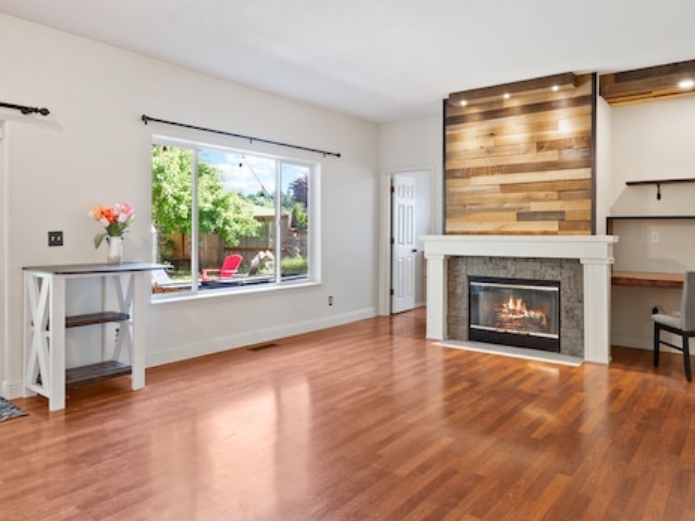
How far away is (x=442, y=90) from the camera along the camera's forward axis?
219 inches

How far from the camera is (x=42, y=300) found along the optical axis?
3.62 m

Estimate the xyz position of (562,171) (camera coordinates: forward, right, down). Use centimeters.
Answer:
(510, 211, -88)

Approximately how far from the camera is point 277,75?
5.00 m

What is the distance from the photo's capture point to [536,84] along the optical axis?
16.7ft

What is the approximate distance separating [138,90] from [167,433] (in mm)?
2933

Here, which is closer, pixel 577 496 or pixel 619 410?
pixel 577 496

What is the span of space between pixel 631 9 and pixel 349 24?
1.93 m

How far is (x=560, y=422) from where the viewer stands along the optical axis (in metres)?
3.36

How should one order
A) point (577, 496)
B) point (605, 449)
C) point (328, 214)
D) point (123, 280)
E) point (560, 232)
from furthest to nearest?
point (328, 214) > point (560, 232) > point (123, 280) > point (605, 449) > point (577, 496)

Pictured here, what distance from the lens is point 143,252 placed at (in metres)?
4.58

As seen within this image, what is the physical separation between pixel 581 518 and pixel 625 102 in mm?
4563

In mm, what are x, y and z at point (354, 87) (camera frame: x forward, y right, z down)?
(5423, 67, -1836)

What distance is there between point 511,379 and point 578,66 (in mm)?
2883

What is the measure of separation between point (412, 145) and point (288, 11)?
3803 millimetres

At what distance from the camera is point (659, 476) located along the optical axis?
264 cm

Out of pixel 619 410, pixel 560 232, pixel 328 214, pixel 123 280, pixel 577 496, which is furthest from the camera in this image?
pixel 328 214

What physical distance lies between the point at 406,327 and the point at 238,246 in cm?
242

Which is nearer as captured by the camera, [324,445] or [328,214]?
[324,445]

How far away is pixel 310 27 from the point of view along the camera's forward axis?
12.5ft

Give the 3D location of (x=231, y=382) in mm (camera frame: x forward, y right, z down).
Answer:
(4223, -943, 982)

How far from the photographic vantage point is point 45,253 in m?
3.91
